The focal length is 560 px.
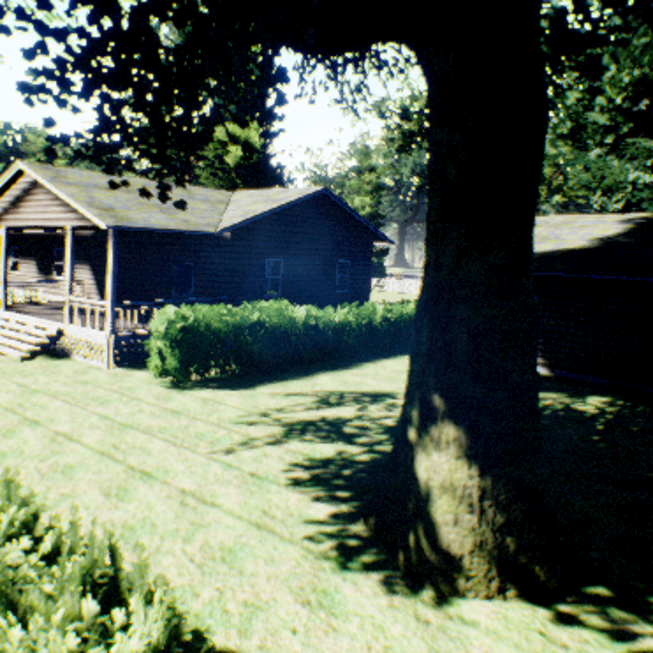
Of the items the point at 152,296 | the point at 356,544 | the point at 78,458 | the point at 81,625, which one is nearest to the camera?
the point at 81,625

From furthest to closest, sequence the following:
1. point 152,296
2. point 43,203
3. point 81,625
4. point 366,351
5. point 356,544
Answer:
point 152,296, point 366,351, point 43,203, point 356,544, point 81,625

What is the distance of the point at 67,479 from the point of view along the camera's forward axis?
947 centimetres

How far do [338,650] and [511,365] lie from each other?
3.57 meters

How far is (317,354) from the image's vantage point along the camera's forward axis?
782 inches

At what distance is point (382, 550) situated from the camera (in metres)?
7.98

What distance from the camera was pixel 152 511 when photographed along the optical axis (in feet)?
28.2

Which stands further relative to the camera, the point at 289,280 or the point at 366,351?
the point at 289,280

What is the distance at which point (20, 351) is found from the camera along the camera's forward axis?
749 inches

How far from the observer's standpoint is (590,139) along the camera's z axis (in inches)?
1300

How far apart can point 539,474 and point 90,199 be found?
51.7ft

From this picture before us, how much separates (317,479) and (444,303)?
459cm

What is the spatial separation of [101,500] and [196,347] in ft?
24.7

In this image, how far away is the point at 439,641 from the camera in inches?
247

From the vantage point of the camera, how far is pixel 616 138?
98.3ft

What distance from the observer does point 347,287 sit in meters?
27.6

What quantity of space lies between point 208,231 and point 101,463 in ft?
34.9

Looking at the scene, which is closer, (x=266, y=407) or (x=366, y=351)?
(x=266, y=407)

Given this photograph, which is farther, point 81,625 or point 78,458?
point 78,458

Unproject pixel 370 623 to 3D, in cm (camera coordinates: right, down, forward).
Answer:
(44, 315, 646)

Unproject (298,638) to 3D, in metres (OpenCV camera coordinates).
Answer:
(-0.32, 3.16, 6.15)

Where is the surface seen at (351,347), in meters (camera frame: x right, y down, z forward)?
(0.86, 0.69, 21.29)

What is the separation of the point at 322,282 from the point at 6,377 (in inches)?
550
